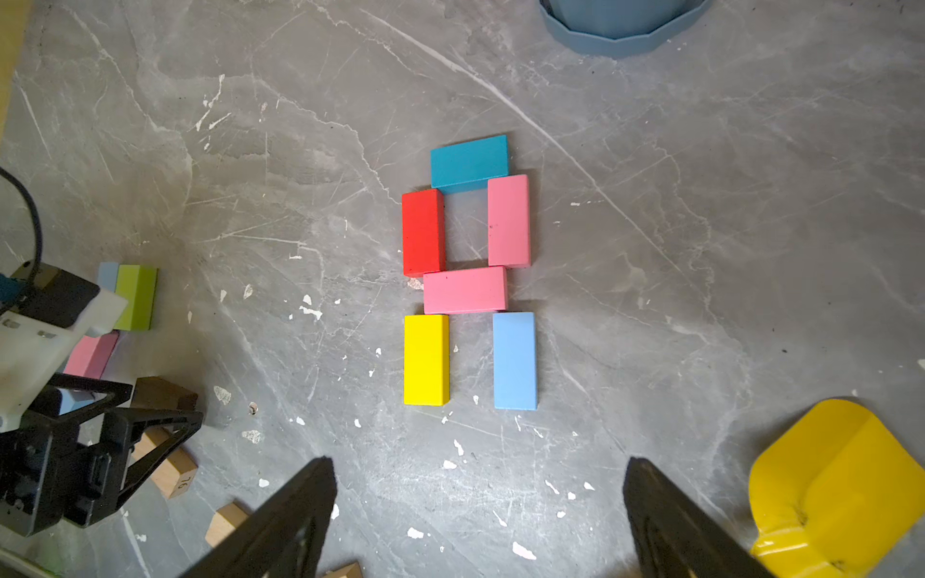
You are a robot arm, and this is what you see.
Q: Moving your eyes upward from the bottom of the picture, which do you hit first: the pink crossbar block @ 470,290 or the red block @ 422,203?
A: The pink crossbar block
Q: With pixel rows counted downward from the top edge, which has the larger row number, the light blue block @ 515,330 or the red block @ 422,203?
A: The light blue block
